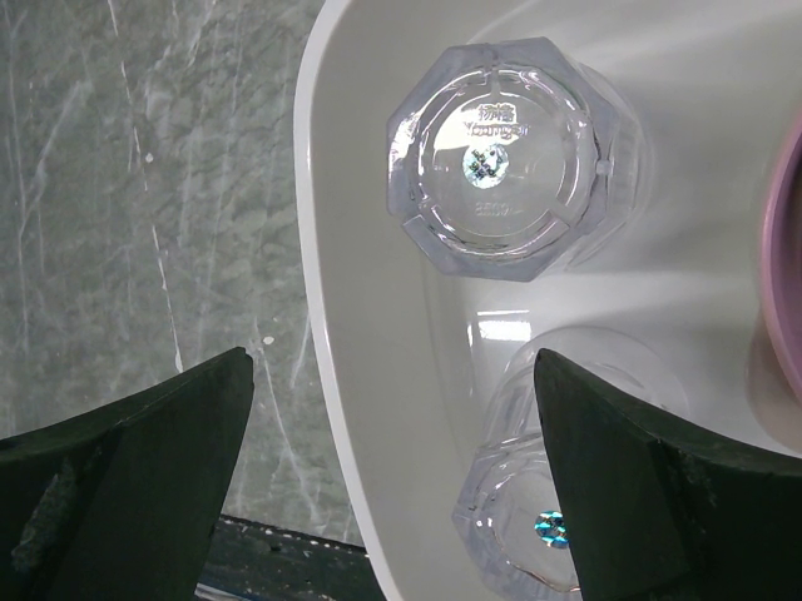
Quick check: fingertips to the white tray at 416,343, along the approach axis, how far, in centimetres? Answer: roughly 4.8 centimetres
